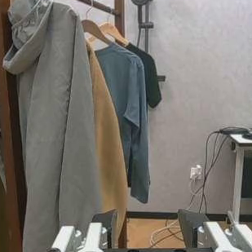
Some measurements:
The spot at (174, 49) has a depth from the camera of 2.38 metres.
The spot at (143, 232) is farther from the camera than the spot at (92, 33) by 1.13 metres.
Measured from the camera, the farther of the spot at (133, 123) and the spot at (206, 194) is the spot at (206, 194).
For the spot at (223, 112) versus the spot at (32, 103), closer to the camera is the spot at (32, 103).
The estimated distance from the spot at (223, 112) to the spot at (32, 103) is 1.86 metres.
